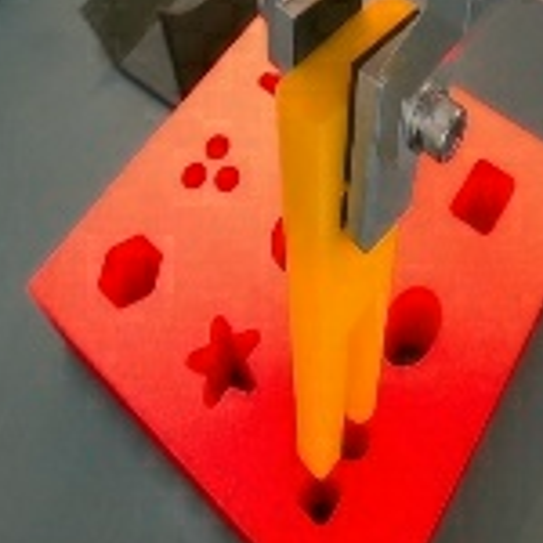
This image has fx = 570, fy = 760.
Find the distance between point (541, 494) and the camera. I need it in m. Approx. 0.29 metres
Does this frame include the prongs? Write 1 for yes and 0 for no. 1
